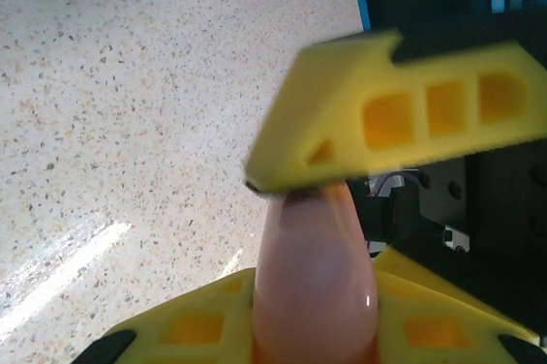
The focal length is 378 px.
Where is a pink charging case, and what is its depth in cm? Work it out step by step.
Pixel: (315, 281)
Opposite edges: (255, 284), (375, 284)
Apparent size = 375 - 255 = 120 px
True size ≈ 2.0 cm
Depth = focal length * true size / apparent size = 378 * 2.0 / 120 = 6.3 cm
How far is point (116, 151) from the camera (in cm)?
23.5
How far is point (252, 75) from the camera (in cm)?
36.1
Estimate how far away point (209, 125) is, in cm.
30.9
